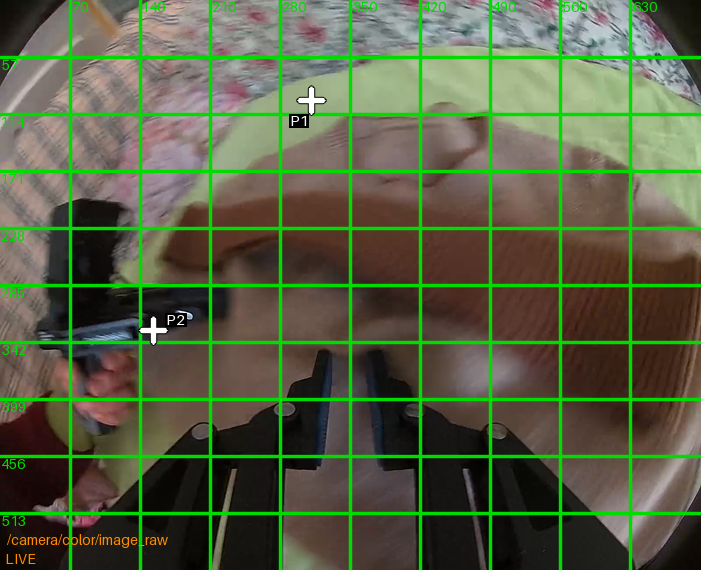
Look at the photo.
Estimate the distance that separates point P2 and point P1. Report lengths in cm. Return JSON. {"answer_cm": 32.6}
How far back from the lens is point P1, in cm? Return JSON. {"answer_cm": 29.0}
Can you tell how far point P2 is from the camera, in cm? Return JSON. {"answer_cm": 12.7}
